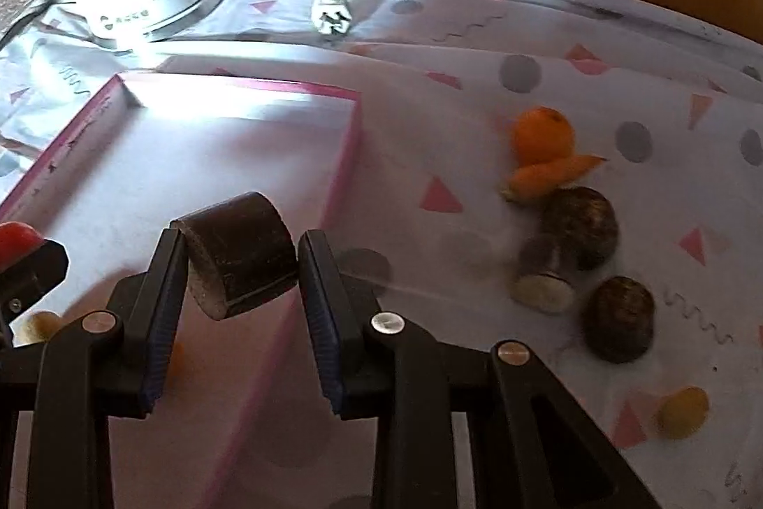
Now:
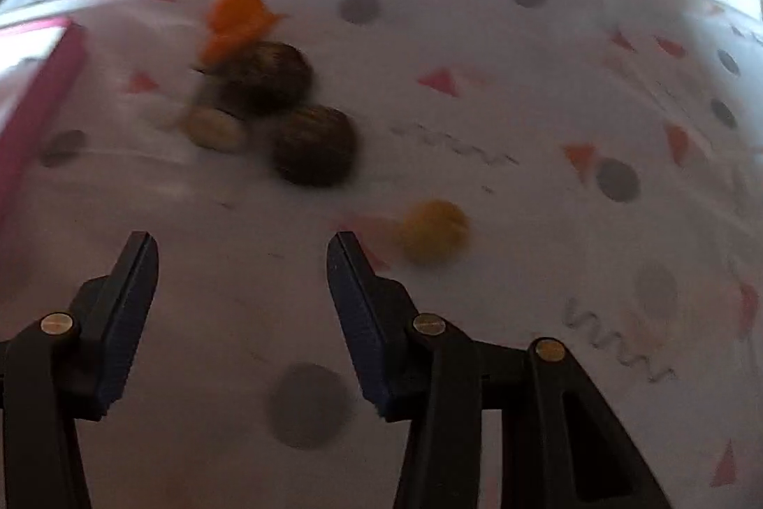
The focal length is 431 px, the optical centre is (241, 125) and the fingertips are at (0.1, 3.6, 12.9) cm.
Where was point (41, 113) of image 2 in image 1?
[330, 219]
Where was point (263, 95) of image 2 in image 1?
[584, 255]
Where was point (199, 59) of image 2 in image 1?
[505, 182]
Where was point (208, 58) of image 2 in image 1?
[518, 186]
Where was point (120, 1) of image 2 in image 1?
[386, 69]
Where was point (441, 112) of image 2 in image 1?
[694, 281]
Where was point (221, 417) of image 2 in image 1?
out of view
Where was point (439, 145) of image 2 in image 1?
[691, 319]
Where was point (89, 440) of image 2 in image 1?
out of view
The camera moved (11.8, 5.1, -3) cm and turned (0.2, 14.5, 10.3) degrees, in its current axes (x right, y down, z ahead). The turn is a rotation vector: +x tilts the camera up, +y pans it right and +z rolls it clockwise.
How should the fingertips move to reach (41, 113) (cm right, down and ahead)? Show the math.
Same point in image 1: (330, 219)
Lens distortion: too large to triangulate
Depth ≈ 24.2 cm
Right of the camera ≈ -12.1 cm
Down from the camera ≈ -0.7 cm
From the fingertips = (right, down, depth) - fingertips = (-12.1, -0.7, 24.2) - (0.1, 3.6, 12.9) = (-12.2, -4.3, 11.3) cm
Between the fingers? no
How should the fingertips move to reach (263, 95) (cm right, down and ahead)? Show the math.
Same point in image 1: (584, 255)
Lens distortion: too large to triangulate
Depth ≈ 21.9 cm
Right of the camera = (x - centre x) * depth / focal length = (263 - 241) * 21.9 / 431 = 1.1 cm
Down from the camera = (y - centre y) * depth / focal length = (95 - 125) * 21.9 / 431 = -1.5 cm
From the fingertips = (right, down, depth) - fingertips = (1.1, -1.5, 21.9) - (0.1, 3.6, 12.9) = (1.0, -5.1, 9.0) cm
Between the fingers? no
